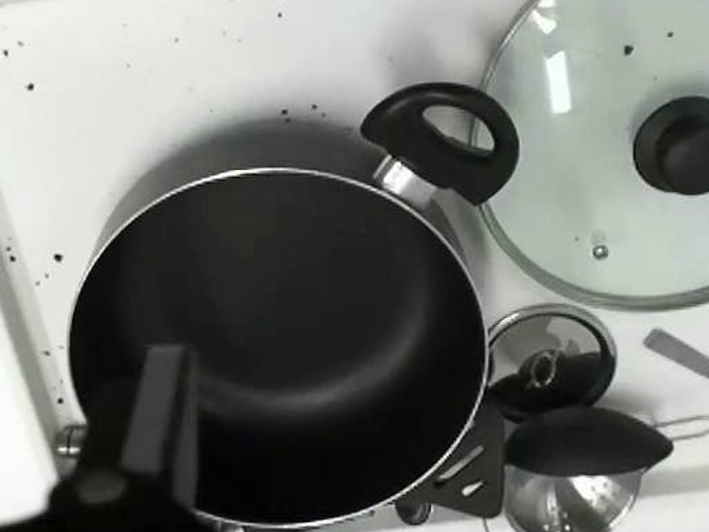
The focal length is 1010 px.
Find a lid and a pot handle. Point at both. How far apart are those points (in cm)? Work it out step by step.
Lid: pixel (684, 78), depth ≈ 61.9 cm
Pot handle: pixel (463, 170), depth ≈ 53.8 cm
Offset in the image plane ≈ 16.3 cm
Depth offset = 61.9 - 53.8 = 8.1 cm
Total distance = √(offset in the image plane² + depth offset²) = √(16.3² + 8.1²) = 18.2 cm
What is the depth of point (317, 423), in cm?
72.8
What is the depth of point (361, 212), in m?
0.66
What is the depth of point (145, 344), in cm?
69.4
